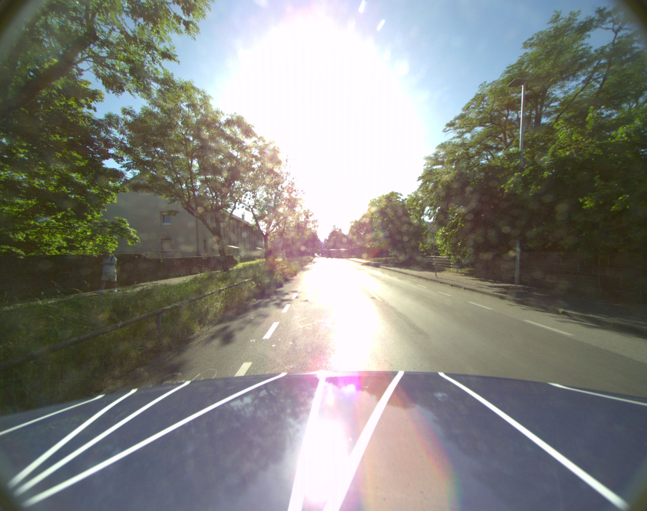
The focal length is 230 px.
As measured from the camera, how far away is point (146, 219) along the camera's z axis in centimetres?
2280

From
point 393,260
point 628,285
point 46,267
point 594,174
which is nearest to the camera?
point 628,285

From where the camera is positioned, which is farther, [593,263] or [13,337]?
[593,263]

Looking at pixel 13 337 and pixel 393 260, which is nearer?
pixel 13 337

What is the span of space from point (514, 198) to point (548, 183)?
1436mm

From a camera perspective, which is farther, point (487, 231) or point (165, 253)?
point (165, 253)

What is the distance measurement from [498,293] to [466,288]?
1.30 metres

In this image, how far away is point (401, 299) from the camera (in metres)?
8.19

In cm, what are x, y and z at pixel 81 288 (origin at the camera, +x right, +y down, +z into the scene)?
(-965, 120, 903)

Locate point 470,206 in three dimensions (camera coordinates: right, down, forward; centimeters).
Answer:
(743, -263, 1160)

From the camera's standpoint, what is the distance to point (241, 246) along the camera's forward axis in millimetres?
39600

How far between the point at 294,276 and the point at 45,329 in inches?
543

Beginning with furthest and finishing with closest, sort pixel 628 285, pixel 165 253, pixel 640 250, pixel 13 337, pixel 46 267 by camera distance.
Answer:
pixel 165 253, pixel 46 267, pixel 628 285, pixel 640 250, pixel 13 337

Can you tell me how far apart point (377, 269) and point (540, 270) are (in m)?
14.2

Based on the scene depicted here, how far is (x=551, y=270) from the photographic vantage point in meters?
8.59

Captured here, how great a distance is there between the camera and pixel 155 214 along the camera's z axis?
74.9 ft

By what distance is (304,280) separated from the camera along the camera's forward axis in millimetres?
14126

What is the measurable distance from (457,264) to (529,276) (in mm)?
5253

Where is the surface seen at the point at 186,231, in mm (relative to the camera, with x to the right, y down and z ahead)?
(-14127, -2667, 23146)

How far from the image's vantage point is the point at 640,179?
6440mm

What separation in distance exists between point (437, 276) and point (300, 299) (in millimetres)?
10539

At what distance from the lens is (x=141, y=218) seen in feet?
74.6

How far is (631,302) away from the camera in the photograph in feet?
20.9
